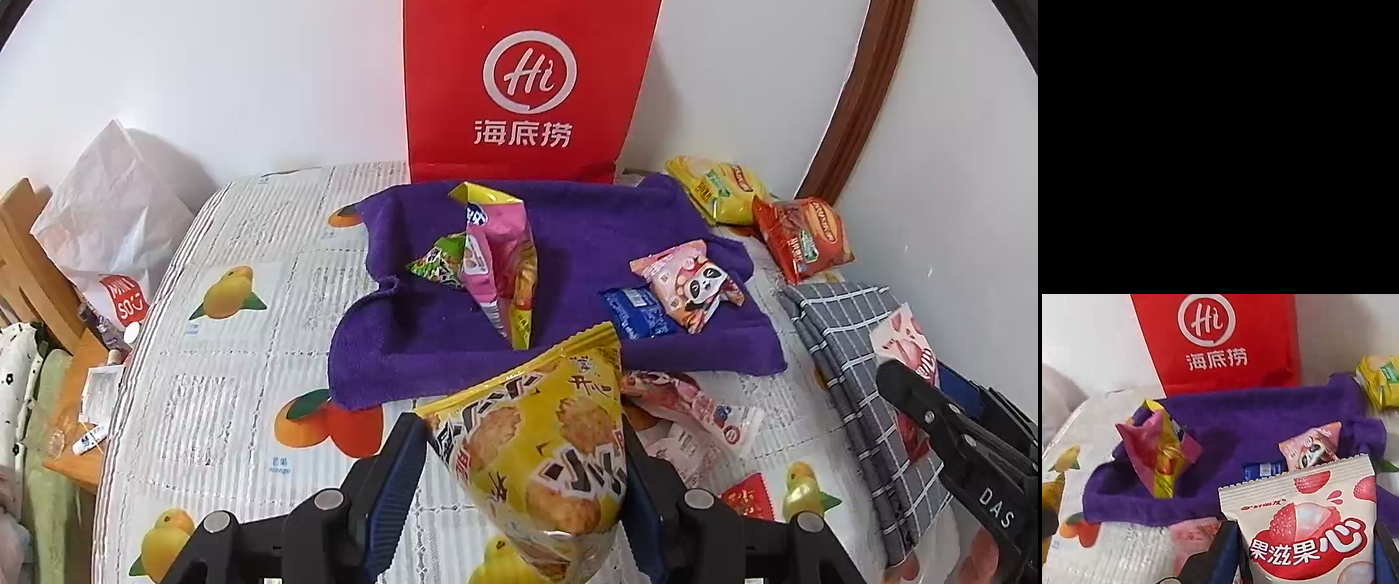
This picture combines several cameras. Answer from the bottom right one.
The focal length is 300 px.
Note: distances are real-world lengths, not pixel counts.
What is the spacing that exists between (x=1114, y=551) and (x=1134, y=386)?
416 millimetres

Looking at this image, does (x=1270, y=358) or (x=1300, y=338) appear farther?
(x=1300, y=338)

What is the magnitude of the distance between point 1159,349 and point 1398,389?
0.364m

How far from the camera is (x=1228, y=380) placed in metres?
0.457

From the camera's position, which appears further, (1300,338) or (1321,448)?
(1300,338)

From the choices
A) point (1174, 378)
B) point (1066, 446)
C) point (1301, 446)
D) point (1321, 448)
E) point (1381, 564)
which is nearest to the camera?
point (1381, 564)

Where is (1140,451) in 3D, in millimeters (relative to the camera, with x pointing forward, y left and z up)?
(328, 89, -13)

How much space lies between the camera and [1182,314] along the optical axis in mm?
401

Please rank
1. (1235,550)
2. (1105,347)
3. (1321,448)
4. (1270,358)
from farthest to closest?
1. (1105,347)
2. (1270,358)
3. (1321,448)
4. (1235,550)

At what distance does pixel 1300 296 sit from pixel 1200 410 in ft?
0.819

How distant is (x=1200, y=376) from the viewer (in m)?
0.468

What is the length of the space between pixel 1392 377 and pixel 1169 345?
33.4 centimetres

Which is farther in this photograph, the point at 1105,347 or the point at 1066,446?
the point at 1105,347

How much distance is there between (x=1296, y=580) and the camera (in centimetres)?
9.5

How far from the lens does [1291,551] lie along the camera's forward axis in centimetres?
9.9

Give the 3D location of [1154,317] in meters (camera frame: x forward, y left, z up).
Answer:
(0.416, 0.106, 0.176)

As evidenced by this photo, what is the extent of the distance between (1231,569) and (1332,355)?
0.493m

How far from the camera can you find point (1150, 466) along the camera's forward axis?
1.099ft

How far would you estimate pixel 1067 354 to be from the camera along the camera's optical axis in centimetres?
65.1

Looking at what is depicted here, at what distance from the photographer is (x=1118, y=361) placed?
0.629m

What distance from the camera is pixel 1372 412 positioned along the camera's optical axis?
40.0 cm

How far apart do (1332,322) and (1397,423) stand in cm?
21.3

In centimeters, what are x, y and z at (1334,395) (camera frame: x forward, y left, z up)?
(40.3, -15.9, 6.4)
